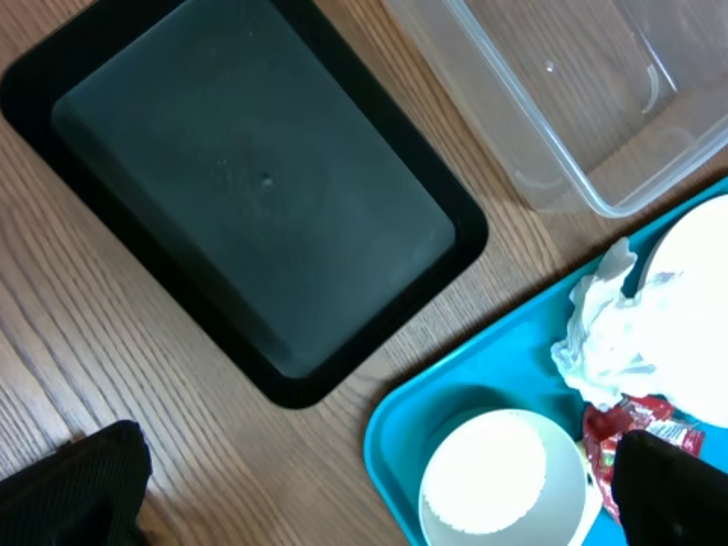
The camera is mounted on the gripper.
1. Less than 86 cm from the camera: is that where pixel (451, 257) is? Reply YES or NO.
YES.
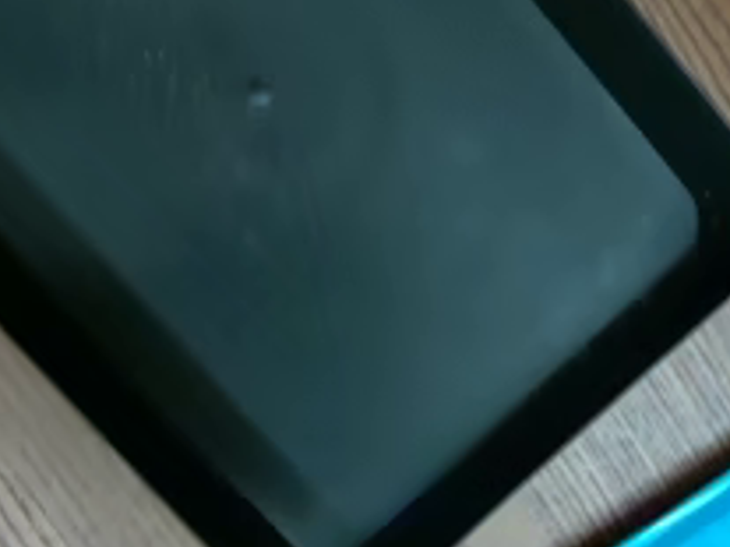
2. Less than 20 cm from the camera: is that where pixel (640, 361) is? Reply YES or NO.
NO.
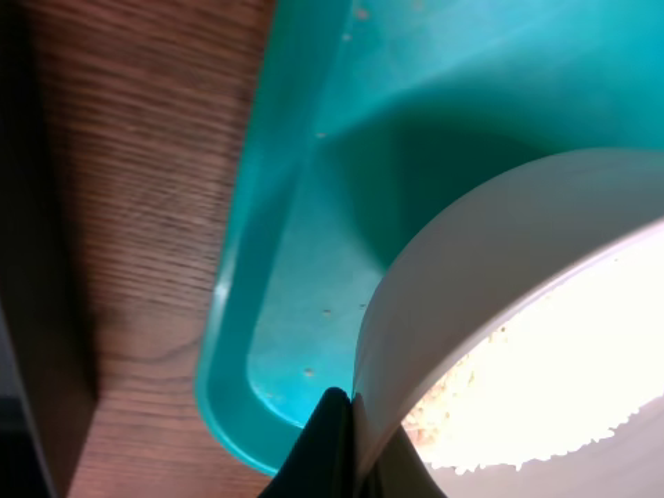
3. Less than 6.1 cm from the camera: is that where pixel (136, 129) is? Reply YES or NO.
NO.
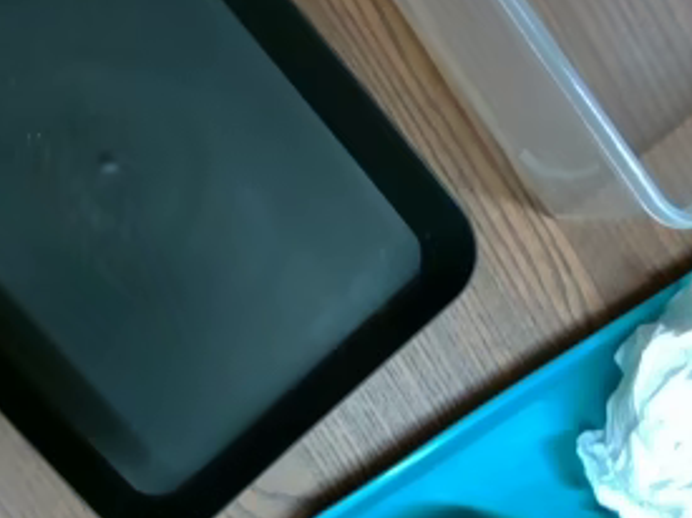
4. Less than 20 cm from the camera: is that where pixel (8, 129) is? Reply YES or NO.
NO.
